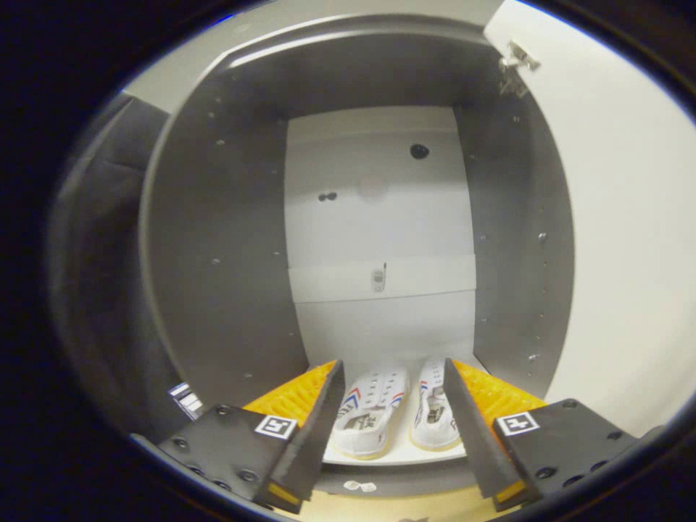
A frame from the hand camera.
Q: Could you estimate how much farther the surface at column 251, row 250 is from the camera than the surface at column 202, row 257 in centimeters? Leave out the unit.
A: 9.8
